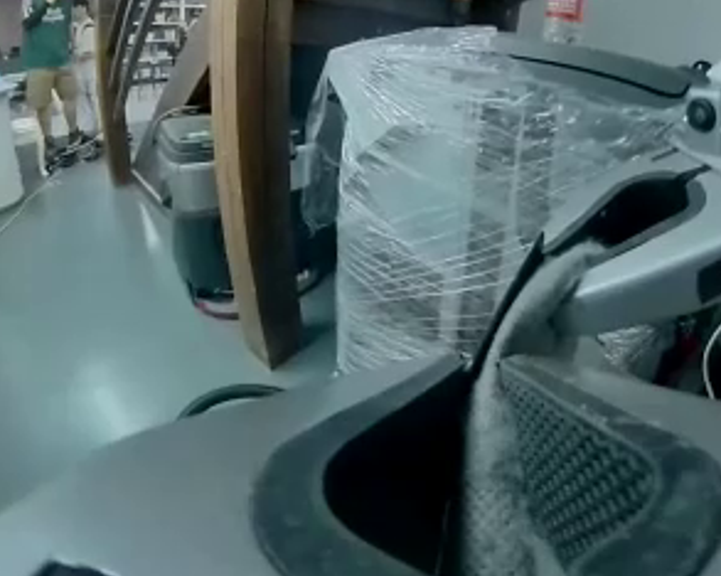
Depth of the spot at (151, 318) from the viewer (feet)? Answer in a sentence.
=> The camera is 5.0 ft from the spot at (151, 318).
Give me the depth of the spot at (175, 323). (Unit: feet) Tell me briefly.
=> Close to 4.9 ft.
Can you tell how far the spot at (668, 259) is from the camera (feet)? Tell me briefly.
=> 0.3 ft.
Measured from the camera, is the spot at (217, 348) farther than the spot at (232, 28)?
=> Yep.
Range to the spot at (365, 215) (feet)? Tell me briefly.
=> Estimated at 2.1 ft.
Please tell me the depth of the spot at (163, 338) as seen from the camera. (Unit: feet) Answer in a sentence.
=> Its depth is about 4.7 ft.
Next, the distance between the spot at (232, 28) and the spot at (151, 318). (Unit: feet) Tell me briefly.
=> Around 3.9 ft, point to point.
